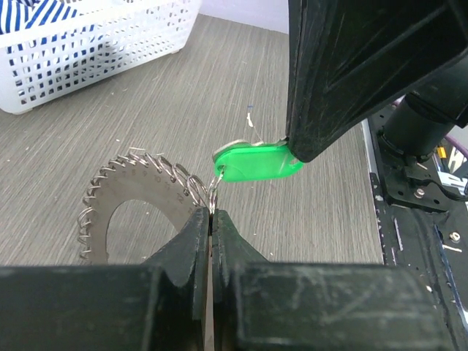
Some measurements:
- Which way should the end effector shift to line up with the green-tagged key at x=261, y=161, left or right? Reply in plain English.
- In this image, the green-tagged key at x=261, y=161 sits on the gripper's right.
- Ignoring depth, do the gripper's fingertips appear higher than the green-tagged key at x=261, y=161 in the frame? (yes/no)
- No.
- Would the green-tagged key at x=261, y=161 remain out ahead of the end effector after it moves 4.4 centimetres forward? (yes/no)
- No.
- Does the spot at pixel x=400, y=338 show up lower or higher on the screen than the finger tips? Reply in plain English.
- In the picture, the spot at pixel x=400, y=338 appears lower than the finger tips.
